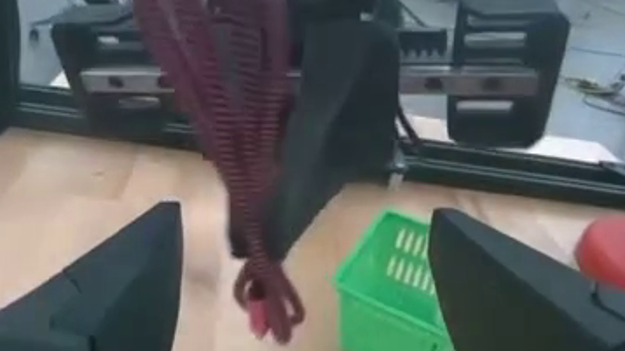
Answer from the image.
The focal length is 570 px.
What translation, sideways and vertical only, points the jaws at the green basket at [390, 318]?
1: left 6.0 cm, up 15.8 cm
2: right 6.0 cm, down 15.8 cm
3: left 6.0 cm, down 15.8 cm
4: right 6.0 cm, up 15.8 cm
2
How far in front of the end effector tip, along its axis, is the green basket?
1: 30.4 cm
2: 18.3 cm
2
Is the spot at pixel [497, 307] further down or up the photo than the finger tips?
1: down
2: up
1
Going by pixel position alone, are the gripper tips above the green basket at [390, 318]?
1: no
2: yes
2
